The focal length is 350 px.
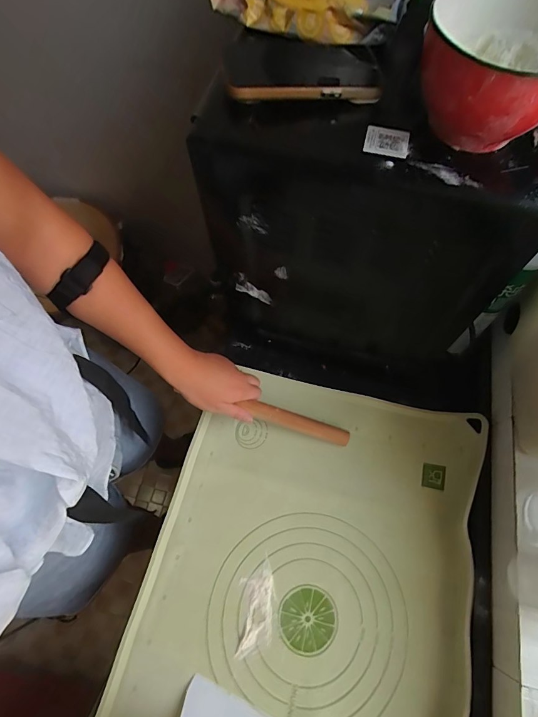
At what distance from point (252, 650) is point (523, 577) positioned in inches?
13.56

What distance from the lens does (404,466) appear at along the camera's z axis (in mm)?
530

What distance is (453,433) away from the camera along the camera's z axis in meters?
0.53

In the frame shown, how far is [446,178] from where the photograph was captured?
0.30m

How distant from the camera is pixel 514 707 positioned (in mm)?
333

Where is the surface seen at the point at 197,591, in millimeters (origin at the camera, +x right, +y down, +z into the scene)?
(-96, 320, 459)

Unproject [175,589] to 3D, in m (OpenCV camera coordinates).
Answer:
(-0.127, 0.318, 0.462)

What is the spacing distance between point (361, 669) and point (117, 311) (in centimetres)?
53.8

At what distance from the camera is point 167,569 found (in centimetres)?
47.4

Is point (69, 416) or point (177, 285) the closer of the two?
point (69, 416)

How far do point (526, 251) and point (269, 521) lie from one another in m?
0.45

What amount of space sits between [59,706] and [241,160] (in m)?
1.46

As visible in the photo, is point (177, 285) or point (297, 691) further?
point (177, 285)

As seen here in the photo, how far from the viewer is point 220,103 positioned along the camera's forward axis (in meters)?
0.36

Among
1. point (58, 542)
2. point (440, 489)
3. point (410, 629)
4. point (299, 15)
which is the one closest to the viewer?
point (58, 542)

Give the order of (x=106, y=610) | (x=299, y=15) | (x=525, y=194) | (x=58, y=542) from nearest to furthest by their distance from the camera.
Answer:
(x=525, y=194) → (x=58, y=542) → (x=299, y=15) → (x=106, y=610)

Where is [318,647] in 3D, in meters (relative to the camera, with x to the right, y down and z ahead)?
(0.065, 0.379, 0.425)

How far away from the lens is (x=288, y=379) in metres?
0.59

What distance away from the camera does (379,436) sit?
1.805ft

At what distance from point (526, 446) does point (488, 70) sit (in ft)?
1.34

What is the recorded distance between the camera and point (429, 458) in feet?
1.74

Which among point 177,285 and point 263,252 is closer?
point 263,252

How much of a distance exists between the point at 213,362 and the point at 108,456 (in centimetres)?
17.5
